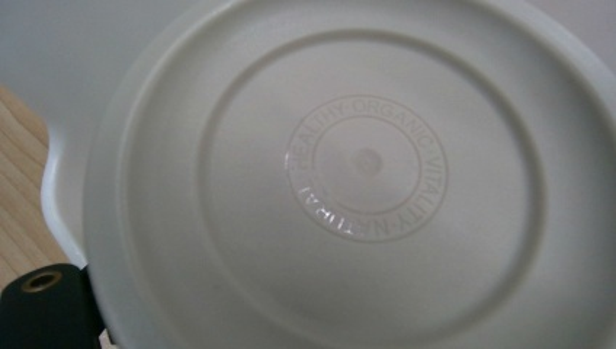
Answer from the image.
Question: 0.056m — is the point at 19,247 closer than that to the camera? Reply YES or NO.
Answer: NO.

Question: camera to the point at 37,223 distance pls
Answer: Approx. 0.132m.

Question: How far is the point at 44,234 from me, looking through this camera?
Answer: Approx. 0.130m.

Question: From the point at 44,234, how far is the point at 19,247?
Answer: Approx. 0.010m.

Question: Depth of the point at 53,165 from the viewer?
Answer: Approx. 0.084m.

